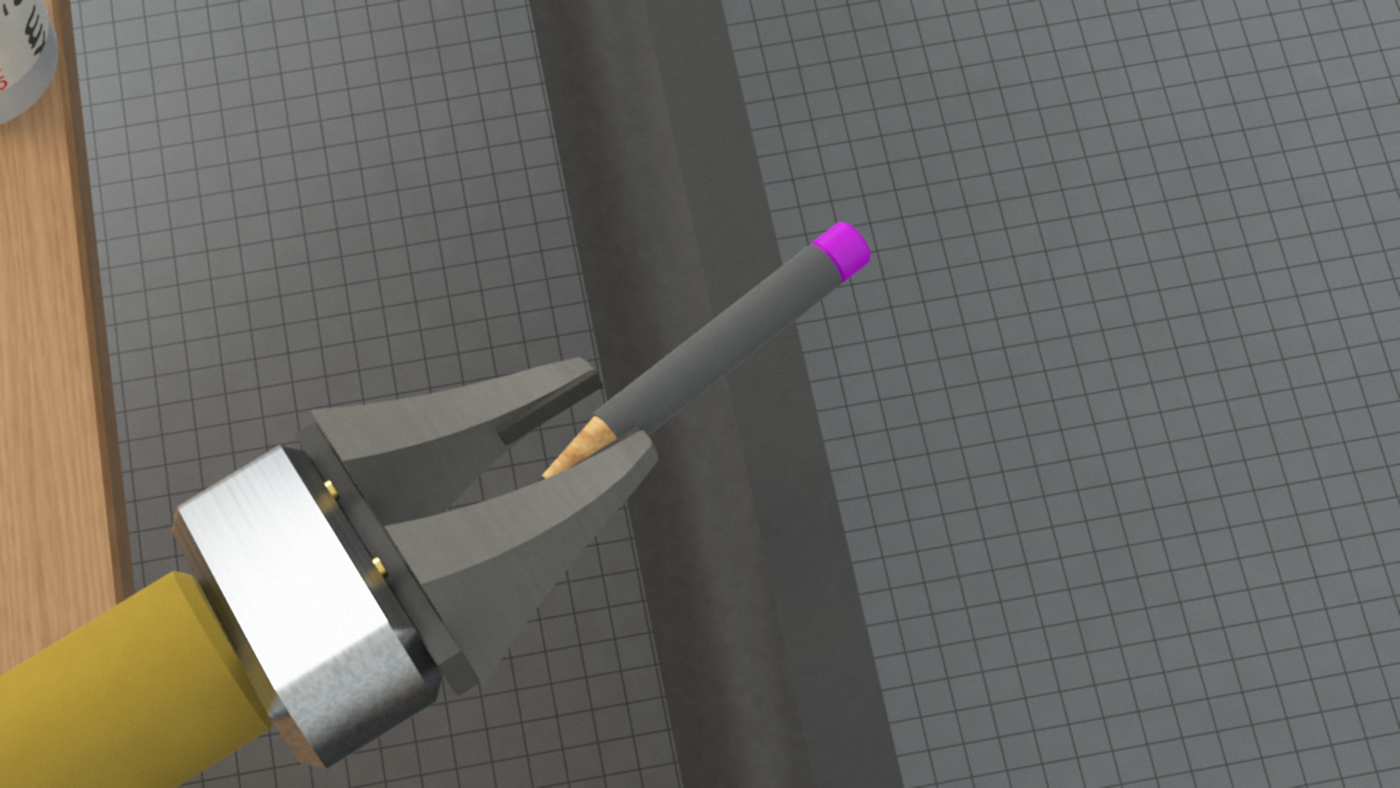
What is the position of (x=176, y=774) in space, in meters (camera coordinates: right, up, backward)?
(-0.114, -0.083, -0.657)

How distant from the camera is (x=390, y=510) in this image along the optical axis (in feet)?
2.257

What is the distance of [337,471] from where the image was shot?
2.276ft

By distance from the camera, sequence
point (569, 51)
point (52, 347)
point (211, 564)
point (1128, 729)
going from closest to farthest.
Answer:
point (211, 564), point (52, 347), point (569, 51), point (1128, 729)

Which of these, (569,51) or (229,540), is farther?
(569,51)

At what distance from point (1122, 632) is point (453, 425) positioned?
0.839 metres

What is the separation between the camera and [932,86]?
1626 millimetres

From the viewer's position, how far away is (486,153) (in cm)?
161.2

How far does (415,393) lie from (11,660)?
725 millimetres

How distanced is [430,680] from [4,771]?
9.3 cm

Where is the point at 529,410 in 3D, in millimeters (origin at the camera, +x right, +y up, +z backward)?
(-39, -4, -689)

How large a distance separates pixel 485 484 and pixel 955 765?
10.90 inches

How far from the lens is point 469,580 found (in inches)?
25.25

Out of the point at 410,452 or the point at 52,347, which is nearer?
the point at 410,452

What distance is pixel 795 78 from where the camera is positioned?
1630 mm

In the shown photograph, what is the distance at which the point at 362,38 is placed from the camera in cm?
164.8

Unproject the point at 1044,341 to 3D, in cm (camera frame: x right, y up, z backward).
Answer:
(17.8, 2.7, -155.2)

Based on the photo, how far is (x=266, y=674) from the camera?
2.092ft

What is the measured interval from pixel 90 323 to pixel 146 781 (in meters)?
0.253

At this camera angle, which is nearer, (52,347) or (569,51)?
(52,347)

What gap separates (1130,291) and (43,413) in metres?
0.818

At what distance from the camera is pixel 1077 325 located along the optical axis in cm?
155.6

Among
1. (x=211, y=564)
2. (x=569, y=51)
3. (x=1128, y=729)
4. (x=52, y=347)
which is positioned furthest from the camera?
(x=1128, y=729)
